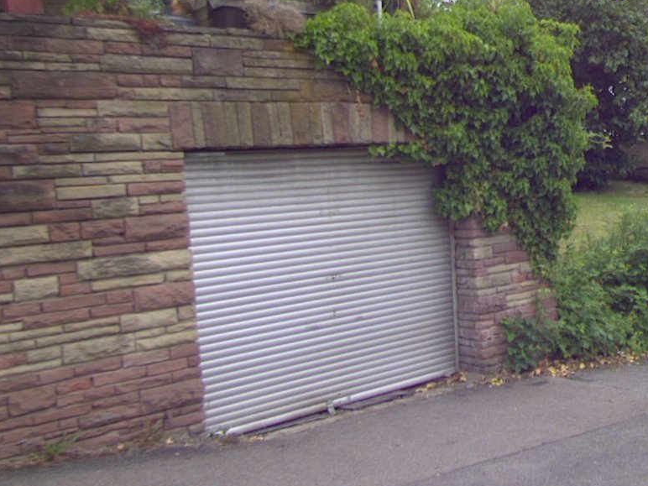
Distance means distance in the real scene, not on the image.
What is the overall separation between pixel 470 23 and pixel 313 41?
156cm

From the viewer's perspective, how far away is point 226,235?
6.20 m

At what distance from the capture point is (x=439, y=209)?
721 cm

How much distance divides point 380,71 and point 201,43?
139 centimetres

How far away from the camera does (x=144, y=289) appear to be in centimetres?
560

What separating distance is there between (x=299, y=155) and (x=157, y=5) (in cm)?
146

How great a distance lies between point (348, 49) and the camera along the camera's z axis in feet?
20.8

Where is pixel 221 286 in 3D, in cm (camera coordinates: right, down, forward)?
(-70, 29, 617)

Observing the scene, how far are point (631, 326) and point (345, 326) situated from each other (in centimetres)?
305

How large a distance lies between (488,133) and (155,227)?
2.93 metres

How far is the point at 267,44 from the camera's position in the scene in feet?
20.0

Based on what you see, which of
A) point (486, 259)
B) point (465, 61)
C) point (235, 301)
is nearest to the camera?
point (235, 301)

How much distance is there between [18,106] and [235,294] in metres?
1.89

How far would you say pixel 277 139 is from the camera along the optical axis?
241 inches

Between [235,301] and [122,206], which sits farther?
[235,301]

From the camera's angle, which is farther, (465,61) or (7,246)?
(465,61)

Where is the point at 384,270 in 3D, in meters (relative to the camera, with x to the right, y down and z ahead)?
(0.51, 0.22, 6.97)

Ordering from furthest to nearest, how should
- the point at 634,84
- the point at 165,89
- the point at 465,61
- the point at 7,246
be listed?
the point at 634,84 > the point at 465,61 > the point at 165,89 > the point at 7,246

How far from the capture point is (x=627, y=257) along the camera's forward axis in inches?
352

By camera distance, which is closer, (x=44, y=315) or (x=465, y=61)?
(x=44, y=315)

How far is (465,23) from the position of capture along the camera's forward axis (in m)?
7.05

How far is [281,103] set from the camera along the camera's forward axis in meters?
6.15

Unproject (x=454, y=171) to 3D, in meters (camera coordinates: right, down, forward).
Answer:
(1.12, -0.59, 7.10)
